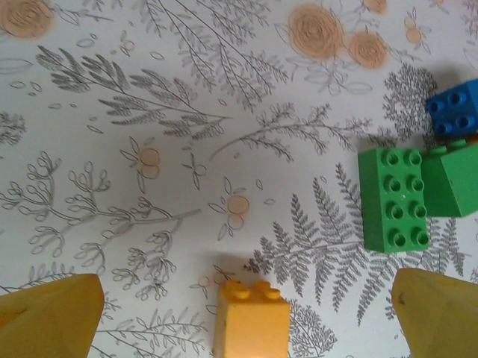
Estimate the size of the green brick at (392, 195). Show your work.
Physical span ≈ 6.2 cm
Endpoints: (389, 148), (397, 251)
Apparent span = sqrt((397 - 389)^2 + (251 - 148)^2) = 103 px
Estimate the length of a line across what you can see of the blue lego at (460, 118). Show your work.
Physical span ≈ 3.2 cm
Endpoints: (450, 89), (466, 135)
Apparent span = sqrt((466 - 450)^2 + (135 - 89)^2) = 49 px
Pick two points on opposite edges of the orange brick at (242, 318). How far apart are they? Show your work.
Physical span ≈ 3.8 cm
Endpoints: (216, 318), (289, 320)
Apparent span = sqrt((289 - 216)^2 + (320 - 318)^2) = 73 px
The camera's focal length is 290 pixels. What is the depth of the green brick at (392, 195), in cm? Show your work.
Depth = focal length * physical span / apparent span = 290 * 6.2 / 103 = 17.5 cm
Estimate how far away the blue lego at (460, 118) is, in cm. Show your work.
Depth = focal length * physical span / apparent span = 290 * 3.2 / 49 = 18.9 cm
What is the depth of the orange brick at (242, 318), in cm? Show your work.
Depth = focal length * physical span / apparent span = 290 * 3.8 / 73 = 15.1 cm
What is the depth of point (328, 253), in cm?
18.2
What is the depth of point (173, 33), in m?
0.177
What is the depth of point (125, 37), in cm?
17.0
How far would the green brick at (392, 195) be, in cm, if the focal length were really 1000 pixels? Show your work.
Depth = focal length * physical span / apparent span = 1000 * 6.2 / 103 = 60.2 cm
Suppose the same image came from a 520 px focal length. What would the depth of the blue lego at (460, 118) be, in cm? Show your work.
Depth = focal length * physical span / apparent span = 520 * 3.2 / 49 = 34.0 cm
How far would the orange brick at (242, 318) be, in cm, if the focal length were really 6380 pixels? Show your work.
Depth = focal length * physical span / apparent span = 6380 * 3.8 / 73 = 332.1 cm
